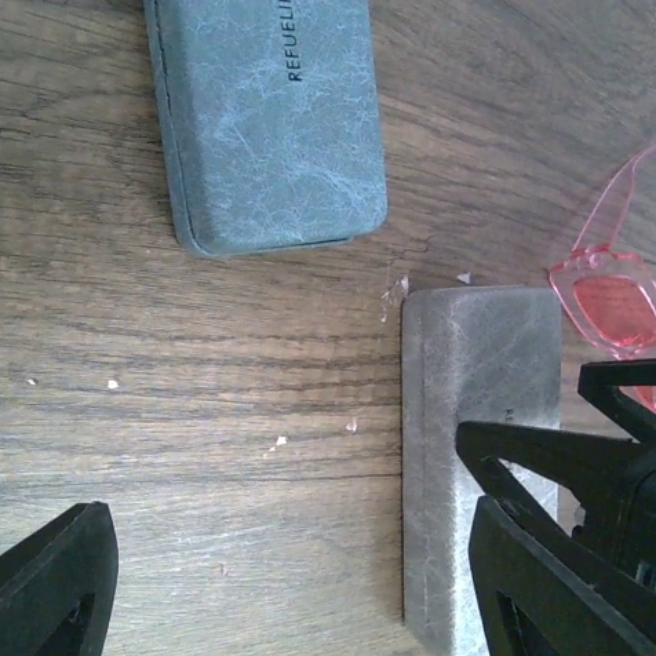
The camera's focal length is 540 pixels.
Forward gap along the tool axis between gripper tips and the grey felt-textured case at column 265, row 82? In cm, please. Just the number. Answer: 10.3
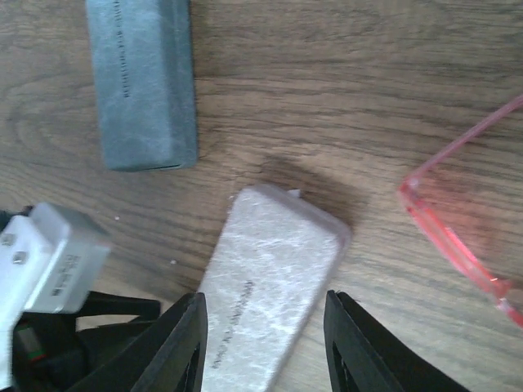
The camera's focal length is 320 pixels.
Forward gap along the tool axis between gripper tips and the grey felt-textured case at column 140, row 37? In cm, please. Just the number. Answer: 15.8
